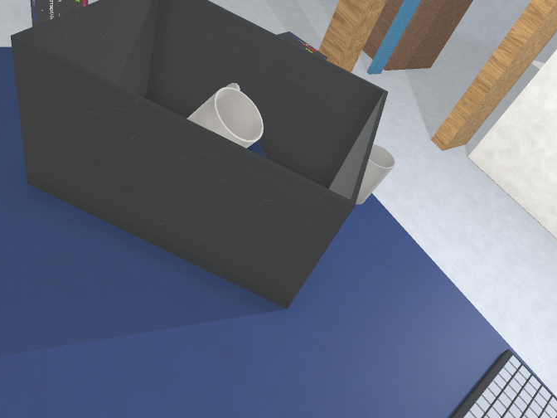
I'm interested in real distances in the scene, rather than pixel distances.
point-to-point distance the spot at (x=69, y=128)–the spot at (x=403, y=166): 1877 millimetres
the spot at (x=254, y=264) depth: 563 millimetres
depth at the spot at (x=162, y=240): 593 millimetres
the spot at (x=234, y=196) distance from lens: 499 millimetres
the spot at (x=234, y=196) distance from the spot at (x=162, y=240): 153 millimetres
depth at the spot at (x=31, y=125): 531 millimetres
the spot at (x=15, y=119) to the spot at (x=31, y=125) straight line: 187 millimetres
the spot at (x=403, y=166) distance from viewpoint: 2164 millimetres
